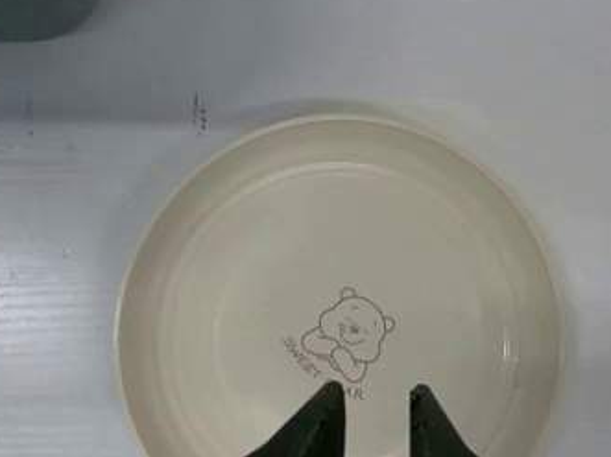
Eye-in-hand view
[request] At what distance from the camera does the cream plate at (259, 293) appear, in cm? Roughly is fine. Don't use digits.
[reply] Thirty-four centimetres
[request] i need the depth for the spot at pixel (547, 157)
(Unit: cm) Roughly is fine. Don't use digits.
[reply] Thirty-six centimetres
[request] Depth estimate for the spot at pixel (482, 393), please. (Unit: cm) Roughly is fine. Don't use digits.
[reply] Thirty-four centimetres
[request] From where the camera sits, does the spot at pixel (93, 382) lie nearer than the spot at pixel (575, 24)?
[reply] Yep
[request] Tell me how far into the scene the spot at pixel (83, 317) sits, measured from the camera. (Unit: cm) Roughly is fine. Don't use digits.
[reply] Thirty-three centimetres
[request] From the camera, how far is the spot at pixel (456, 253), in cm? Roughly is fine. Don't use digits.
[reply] Thirty-five centimetres
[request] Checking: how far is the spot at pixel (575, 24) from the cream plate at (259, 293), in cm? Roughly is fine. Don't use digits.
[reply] Twenty-one centimetres
